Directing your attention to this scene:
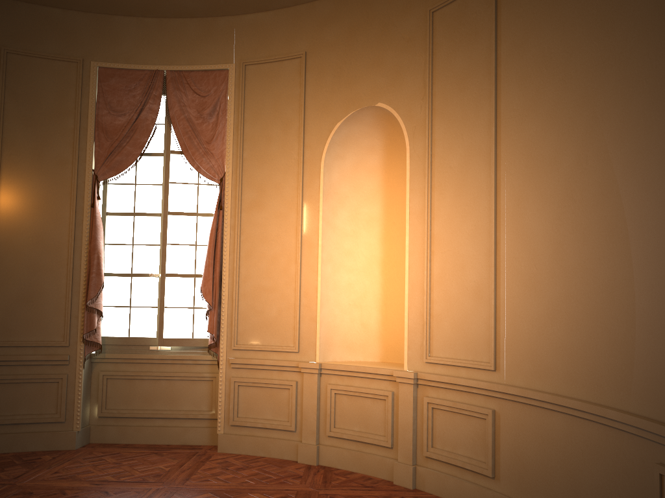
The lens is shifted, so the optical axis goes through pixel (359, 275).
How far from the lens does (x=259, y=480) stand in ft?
15.0

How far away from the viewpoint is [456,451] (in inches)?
164

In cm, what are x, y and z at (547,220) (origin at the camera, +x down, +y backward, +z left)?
(-34, -350, -114)

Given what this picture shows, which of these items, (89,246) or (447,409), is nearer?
(447,409)

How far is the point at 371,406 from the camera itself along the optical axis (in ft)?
15.8

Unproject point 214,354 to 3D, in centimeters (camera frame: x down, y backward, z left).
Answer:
(79, -575, 144)

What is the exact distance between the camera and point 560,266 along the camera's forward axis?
3.37 m

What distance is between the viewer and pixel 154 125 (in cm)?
574

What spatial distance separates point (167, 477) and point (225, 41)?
4101 millimetres

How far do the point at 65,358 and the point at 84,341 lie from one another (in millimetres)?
220

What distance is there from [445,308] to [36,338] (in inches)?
152

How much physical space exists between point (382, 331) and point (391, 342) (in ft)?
0.46

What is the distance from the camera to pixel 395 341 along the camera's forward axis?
206 inches

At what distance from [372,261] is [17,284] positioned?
3.33 m

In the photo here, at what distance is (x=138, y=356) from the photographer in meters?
5.73

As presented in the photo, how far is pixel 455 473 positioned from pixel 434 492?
0.84ft

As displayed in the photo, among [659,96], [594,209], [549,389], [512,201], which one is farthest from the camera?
[512,201]

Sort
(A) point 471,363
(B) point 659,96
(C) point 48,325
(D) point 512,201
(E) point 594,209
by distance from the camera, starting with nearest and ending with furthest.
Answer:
1. (B) point 659,96
2. (E) point 594,209
3. (D) point 512,201
4. (A) point 471,363
5. (C) point 48,325

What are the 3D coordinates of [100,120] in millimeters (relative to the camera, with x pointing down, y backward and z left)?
(-1525, -5672, 2548)

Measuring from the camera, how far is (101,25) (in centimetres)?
572

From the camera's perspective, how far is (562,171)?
339 cm

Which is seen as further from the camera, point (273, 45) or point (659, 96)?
point (273, 45)

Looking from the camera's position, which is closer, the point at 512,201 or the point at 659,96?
the point at 659,96
